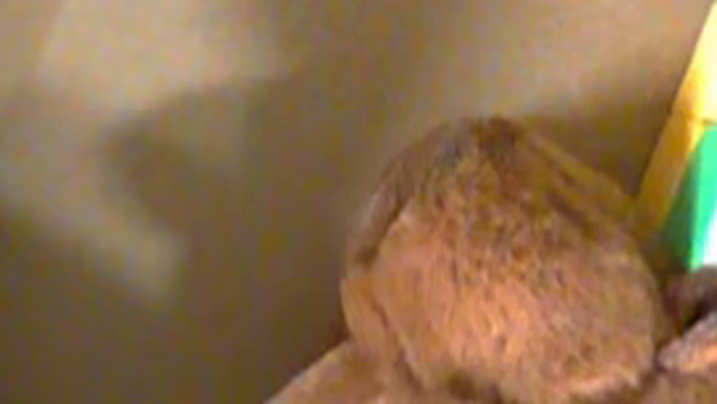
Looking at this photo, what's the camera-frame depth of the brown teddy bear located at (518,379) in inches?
4.9
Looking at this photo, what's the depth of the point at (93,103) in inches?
7.6
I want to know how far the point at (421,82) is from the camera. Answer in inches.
7.3
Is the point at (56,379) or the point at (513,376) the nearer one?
point at (513,376)
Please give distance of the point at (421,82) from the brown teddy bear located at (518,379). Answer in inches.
3.2
